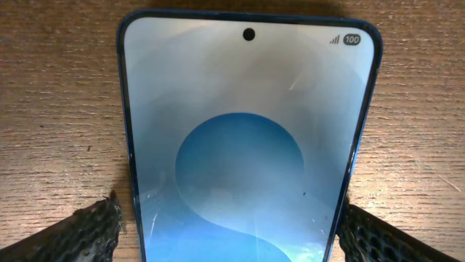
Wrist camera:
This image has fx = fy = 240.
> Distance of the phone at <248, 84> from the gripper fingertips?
5.4cm
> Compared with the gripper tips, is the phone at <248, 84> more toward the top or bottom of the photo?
top
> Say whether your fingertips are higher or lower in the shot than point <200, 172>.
lower
